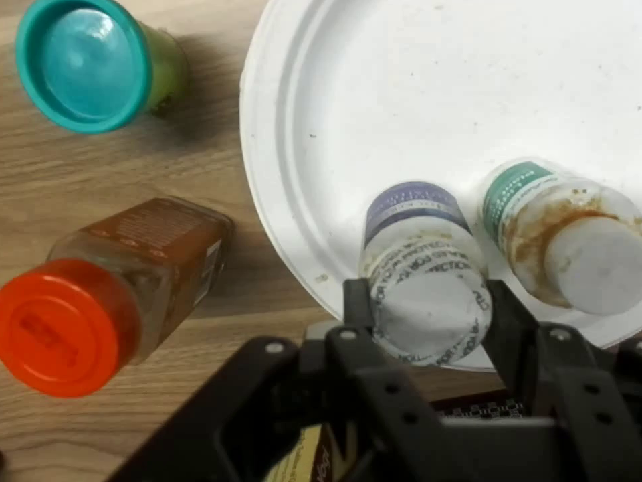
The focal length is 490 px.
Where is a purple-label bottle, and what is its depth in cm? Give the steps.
Location: (424, 258)
Opposite edges: (370, 285), (483, 260)
Apparent size = sqrt((483 - 370)^2 + (285 - 260)^2) = 116 px
Real size: about 3.8 cm
Depth = focal length * real size / apparent size = 490 * 3.8 / 116 = 16.1 cm
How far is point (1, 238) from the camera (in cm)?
26.8
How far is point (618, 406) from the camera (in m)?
0.092
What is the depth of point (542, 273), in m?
0.152
